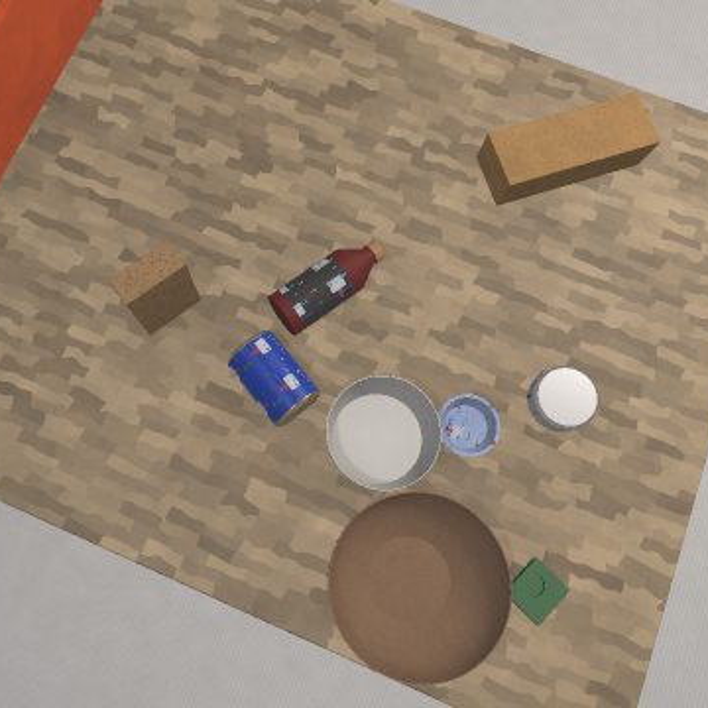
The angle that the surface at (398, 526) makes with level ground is 33°.
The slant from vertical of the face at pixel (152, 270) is 89°.
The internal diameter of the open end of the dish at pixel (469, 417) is 7.4 centimetres.
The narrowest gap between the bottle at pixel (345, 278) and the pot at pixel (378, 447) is 10.4 centimetres.
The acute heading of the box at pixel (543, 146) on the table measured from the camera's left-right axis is 18°.
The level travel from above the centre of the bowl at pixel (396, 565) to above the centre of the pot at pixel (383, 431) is 18.3 centimetres.
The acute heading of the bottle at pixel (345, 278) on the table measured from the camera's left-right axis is 37°.
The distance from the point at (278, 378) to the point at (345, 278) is 16.4 centimetres.
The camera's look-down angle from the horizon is 76°.
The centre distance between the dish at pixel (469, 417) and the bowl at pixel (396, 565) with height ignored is 21.2 centimetres.
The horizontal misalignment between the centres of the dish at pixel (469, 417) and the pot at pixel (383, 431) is 12.0 centimetres.
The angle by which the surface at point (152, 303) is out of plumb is 0°.
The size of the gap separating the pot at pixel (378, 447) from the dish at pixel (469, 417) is 1.2 centimetres.
